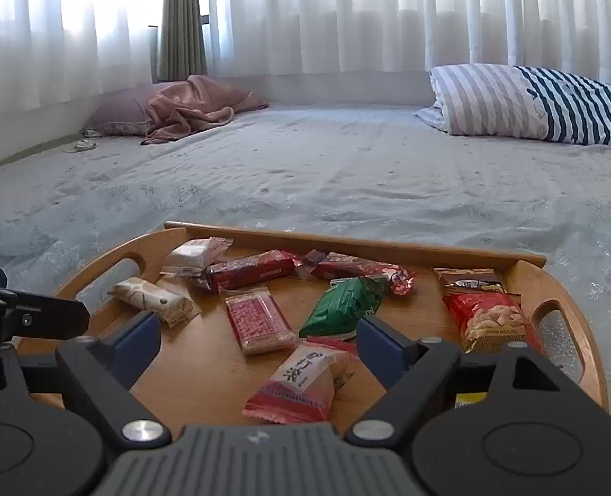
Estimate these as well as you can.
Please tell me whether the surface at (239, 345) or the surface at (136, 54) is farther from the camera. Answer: The surface at (136, 54)
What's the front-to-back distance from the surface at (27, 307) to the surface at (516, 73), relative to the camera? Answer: 946mm
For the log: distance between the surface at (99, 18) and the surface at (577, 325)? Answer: 1518mm
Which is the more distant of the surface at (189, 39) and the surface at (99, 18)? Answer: The surface at (189, 39)
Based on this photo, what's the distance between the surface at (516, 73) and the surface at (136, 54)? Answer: 1392mm
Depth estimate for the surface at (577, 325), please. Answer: 206mm
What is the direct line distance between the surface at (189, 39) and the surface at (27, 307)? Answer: 1655mm
